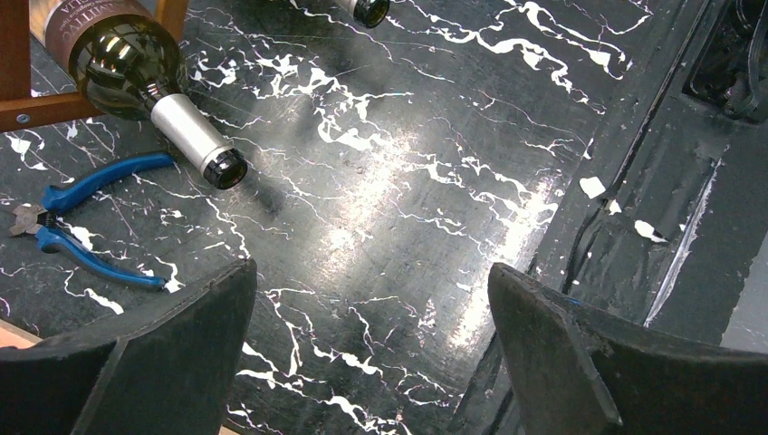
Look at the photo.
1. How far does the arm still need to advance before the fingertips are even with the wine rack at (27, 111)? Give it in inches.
5.8in
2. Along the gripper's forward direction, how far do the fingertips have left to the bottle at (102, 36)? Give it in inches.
6.7in
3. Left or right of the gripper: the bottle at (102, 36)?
left
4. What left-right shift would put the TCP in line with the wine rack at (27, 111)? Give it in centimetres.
left: 23.8cm
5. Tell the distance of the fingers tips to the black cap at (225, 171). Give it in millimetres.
151mm
